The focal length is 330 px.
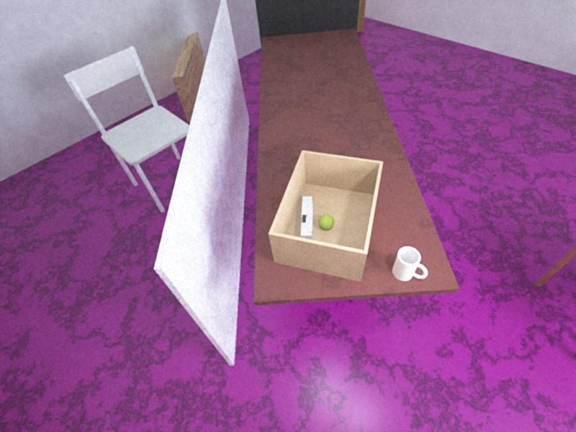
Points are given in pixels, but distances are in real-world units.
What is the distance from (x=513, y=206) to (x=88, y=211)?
9.254 ft

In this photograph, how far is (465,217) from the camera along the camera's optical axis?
2024mm

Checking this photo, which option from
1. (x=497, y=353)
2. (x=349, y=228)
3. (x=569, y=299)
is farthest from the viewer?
(x=569, y=299)

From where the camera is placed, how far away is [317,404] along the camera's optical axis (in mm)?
1451

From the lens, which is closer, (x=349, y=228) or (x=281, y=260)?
(x=281, y=260)

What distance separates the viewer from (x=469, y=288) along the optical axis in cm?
173.7

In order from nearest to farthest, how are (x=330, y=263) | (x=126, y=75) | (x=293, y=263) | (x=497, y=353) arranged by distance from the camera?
(x=330, y=263)
(x=293, y=263)
(x=497, y=353)
(x=126, y=75)

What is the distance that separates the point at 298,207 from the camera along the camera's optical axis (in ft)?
4.202

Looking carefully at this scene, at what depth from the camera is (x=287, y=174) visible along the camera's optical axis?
1.405 meters

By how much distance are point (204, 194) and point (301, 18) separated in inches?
62.71

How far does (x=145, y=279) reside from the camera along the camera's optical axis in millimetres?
1913

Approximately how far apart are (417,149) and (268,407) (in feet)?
6.491

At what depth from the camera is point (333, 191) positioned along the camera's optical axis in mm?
1320

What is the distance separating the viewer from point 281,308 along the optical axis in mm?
1741

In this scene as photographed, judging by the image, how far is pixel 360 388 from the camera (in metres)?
1.478

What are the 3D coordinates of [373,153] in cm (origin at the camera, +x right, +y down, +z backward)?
(38.0, -28.0, -145.2)

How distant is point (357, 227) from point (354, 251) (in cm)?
27.3

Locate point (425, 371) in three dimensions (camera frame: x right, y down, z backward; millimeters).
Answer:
(631, 717, -1501)

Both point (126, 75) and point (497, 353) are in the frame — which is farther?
point (126, 75)

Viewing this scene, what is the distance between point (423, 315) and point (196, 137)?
54.34 inches

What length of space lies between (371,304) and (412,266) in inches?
31.39

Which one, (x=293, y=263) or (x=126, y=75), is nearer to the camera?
(x=293, y=263)

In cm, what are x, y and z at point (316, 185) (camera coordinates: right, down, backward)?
(11.8, -12.7, -134.9)
